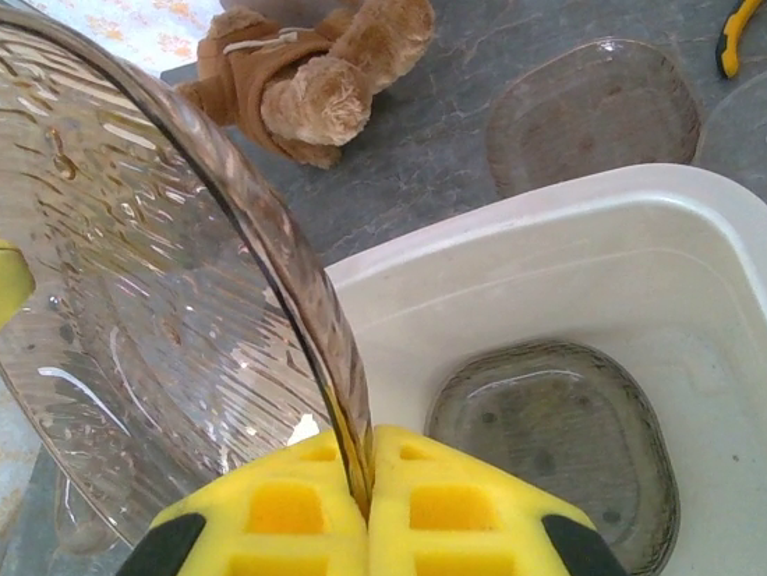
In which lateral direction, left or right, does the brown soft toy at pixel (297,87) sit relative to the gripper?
Left.
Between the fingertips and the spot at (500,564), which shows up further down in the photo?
The spot at (500,564).
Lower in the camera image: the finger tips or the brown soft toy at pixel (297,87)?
The finger tips.
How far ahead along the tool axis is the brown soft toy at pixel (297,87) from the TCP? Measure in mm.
347 mm.
